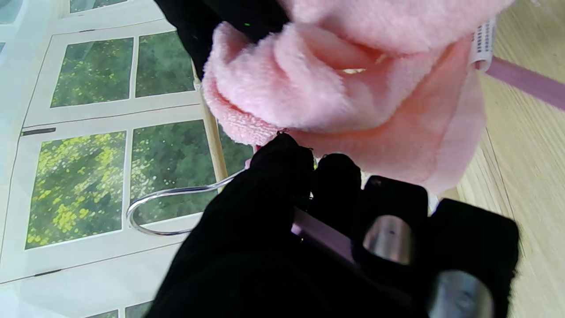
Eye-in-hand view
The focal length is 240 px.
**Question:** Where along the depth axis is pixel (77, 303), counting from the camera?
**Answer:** 17.2in

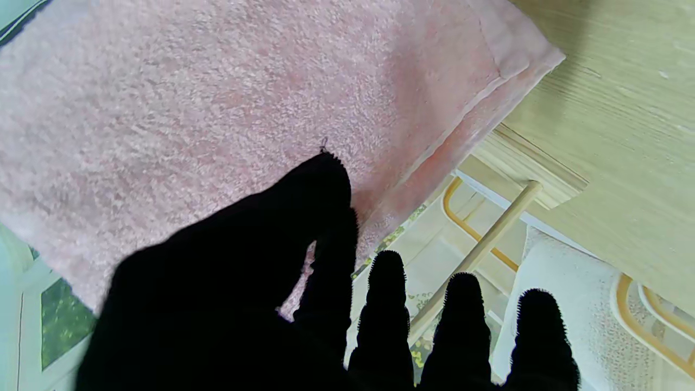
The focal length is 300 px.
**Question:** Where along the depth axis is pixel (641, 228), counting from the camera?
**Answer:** 10.4in

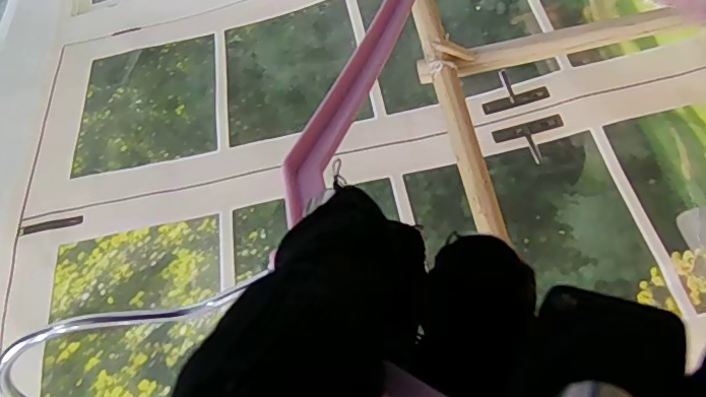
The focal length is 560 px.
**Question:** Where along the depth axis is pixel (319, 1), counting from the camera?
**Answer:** 29.0in

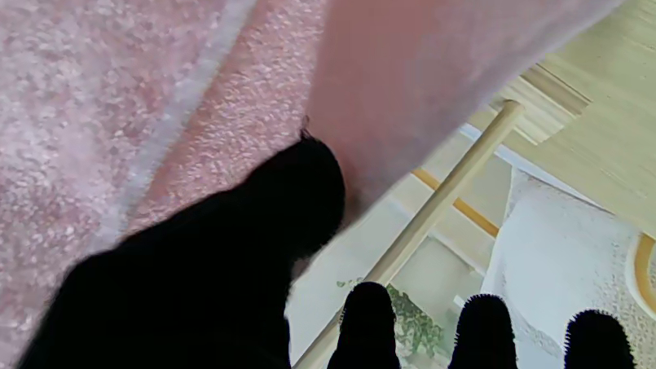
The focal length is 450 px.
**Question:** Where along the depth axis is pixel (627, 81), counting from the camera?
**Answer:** 9.1in

